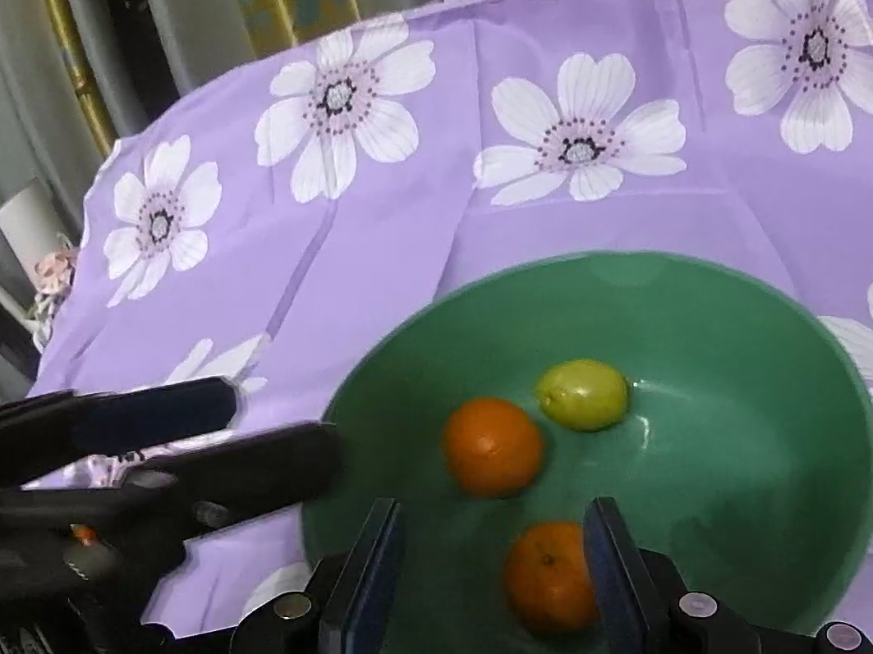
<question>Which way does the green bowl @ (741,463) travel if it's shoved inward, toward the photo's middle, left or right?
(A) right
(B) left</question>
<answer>(B)</answer>
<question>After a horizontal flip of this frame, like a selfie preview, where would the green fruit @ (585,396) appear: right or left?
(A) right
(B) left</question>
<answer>(B)</answer>
